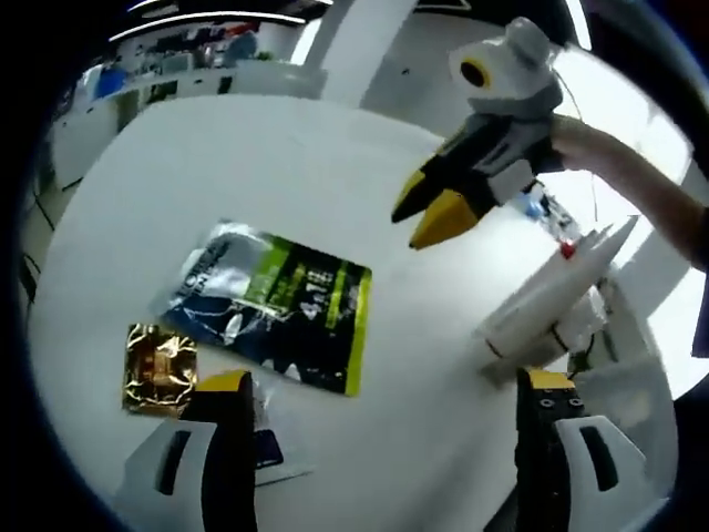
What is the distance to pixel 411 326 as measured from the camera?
199 mm

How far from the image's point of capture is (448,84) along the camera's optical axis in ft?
6.23

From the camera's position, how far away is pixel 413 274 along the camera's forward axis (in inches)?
9.72

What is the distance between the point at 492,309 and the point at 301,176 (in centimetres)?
30.6

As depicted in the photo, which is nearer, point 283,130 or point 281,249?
point 281,249

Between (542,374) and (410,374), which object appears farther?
(410,374)

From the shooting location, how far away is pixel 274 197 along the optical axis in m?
0.24

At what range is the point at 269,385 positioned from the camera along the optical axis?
0.12 meters

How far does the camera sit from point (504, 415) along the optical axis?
166 mm

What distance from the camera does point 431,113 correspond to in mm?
2185

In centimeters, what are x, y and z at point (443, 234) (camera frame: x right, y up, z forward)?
(4.5, 2.6, 15.1)

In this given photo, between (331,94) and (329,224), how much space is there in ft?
8.65

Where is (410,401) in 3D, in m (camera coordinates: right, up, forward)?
(0.024, -0.093, 0.151)

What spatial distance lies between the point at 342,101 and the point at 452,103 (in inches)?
48.84

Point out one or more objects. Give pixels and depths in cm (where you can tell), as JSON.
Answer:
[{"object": "small dark blue slip", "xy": [266, 446], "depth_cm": 9.5}, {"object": "white table", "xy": [331, 167], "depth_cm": 34.5}, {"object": "small gold foil sachet", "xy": [161, 367]}, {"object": "white tube-like product", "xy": [543, 302], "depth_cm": 13.4}]

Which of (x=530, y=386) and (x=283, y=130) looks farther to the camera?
(x=283, y=130)

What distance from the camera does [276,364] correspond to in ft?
0.43

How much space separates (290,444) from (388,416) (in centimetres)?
6.8
